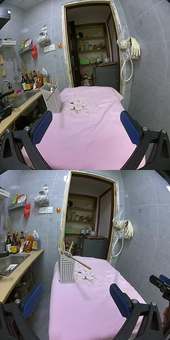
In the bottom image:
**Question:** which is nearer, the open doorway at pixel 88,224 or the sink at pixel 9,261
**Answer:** The sink

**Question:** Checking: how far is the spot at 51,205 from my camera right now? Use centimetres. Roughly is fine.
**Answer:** 78 cm

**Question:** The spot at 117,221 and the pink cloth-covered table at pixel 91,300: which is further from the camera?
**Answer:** The spot at 117,221

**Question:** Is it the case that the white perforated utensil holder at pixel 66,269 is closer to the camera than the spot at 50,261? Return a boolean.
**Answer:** True

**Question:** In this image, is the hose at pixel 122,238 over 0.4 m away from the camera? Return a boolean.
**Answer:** True

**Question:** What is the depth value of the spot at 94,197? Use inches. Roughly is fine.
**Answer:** 74 in

